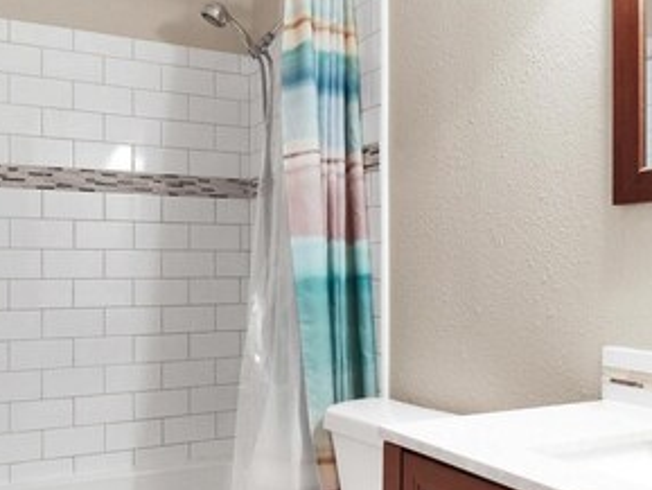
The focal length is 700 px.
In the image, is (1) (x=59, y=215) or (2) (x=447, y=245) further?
(1) (x=59, y=215)

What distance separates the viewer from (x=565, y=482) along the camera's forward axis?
0.76 metres

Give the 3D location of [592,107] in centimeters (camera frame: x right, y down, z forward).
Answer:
(50, -26, 135)

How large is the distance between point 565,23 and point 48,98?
67.1 inches

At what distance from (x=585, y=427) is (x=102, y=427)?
182 centimetres

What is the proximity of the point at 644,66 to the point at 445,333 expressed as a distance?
732 mm

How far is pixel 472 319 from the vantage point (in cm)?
161

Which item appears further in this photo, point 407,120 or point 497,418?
point 407,120

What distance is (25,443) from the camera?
7.44ft

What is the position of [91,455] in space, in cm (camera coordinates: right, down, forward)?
(-82, 73, 237)

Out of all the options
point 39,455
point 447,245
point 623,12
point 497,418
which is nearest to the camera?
point 497,418

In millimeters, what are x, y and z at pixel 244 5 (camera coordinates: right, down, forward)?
(-317, -917, 2772)

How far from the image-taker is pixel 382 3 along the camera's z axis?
1.95 meters

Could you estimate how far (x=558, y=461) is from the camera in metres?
0.87

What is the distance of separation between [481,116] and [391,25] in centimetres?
47

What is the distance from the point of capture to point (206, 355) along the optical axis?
2607mm

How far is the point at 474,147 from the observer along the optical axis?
1.62 m

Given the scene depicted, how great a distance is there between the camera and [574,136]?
1.38m

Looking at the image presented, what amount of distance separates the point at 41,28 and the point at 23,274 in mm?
827

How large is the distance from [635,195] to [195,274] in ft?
5.62

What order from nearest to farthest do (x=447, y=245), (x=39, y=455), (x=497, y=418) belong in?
(x=497, y=418)
(x=447, y=245)
(x=39, y=455)

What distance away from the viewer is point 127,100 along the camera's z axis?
8.25 feet

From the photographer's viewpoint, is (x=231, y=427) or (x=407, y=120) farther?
(x=231, y=427)
